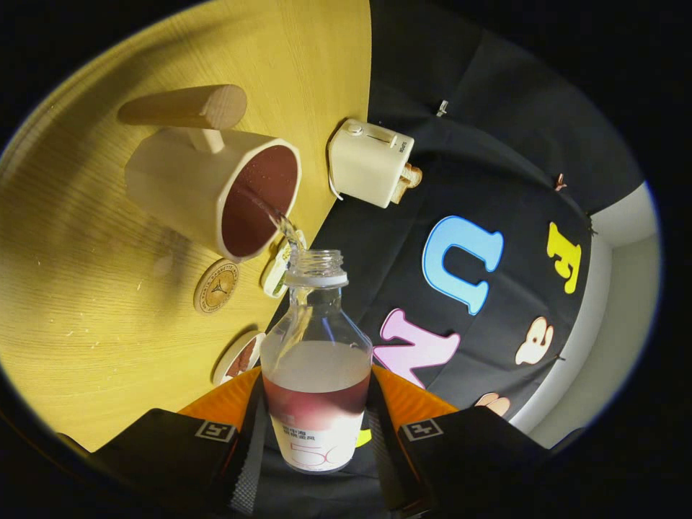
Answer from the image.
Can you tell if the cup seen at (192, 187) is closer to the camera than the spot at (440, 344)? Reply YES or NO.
YES
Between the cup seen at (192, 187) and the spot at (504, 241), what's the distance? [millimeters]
965 millimeters
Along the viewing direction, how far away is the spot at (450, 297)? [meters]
0.72 meters
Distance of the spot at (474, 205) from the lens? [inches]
31 inches
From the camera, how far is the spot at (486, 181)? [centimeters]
81 centimeters
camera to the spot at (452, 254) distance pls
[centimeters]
74 centimeters
